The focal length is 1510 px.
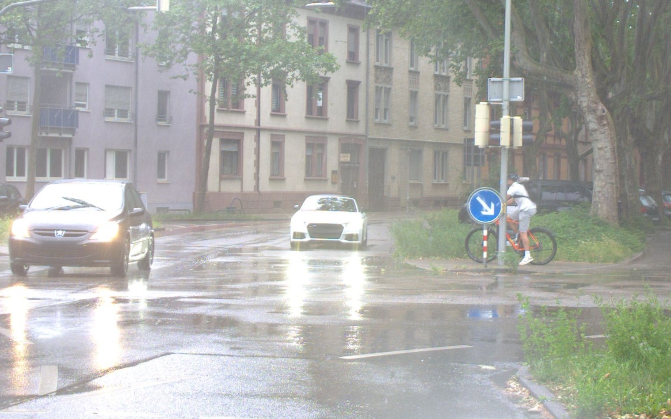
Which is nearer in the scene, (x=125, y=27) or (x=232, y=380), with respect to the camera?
(x=232, y=380)

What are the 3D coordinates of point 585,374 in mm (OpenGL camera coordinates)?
(1796, -1179, -10955)

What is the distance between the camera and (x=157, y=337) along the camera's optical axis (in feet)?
44.8

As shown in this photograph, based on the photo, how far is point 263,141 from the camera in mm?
76551

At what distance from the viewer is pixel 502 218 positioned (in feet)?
90.8

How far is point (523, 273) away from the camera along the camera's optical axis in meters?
27.2

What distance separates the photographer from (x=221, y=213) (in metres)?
67.3

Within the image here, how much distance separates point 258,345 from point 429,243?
793 inches

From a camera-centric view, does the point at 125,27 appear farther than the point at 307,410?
Yes

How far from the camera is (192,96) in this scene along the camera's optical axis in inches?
2817

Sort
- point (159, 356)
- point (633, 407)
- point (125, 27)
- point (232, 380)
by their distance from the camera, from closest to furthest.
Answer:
1. point (633, 407)
2. point (232, 380)
3. point (159, 356)
4. point (125, 27)

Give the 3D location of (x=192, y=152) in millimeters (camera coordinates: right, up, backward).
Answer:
(-6785, 2672, -71753)

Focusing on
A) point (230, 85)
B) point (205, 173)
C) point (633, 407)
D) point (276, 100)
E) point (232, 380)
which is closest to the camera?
point (633, 407)

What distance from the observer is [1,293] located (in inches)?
1177

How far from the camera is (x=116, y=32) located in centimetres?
5592

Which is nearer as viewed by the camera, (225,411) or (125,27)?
(225,411)

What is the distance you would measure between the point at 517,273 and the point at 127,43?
1243 inches

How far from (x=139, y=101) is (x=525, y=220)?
39920 mm

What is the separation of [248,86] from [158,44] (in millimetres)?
11254

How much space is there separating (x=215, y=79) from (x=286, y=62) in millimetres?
8060

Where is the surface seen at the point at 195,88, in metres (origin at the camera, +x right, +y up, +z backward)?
(-6.67, 5.72, -71.82)

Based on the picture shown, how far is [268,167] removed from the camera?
7697 centimetres

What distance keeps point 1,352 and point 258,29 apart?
35.8 metres
